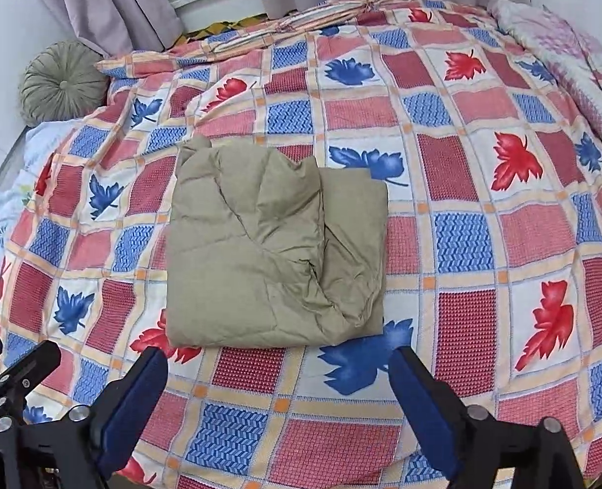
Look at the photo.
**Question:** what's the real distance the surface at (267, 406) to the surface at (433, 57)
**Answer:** They're about 32.8 in apart.

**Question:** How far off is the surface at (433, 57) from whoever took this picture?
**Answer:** 23.9 in from the camera.

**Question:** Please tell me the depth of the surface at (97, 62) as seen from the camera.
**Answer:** Roughly 28.7 in from the viewpoint.

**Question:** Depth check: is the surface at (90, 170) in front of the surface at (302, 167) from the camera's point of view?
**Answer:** Nope.

